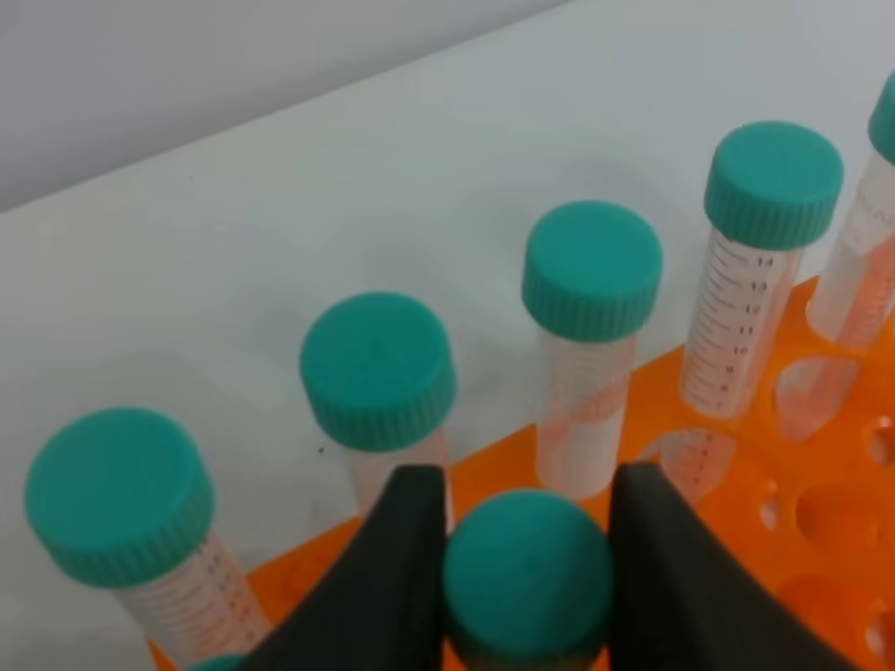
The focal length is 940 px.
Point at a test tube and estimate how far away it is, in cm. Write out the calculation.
Location: (526, 586)
Edge pixels: (444, 580), (612, 580)
Span in the image = 612 - 444 = 168 px
True span ≈ 1.8 cm
Depth = focal length · true span / span in the image = 940 · 1.8 / 168 = 10.1 cm
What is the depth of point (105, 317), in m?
0.321
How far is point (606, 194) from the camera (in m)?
0.364
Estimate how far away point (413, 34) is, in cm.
45.1
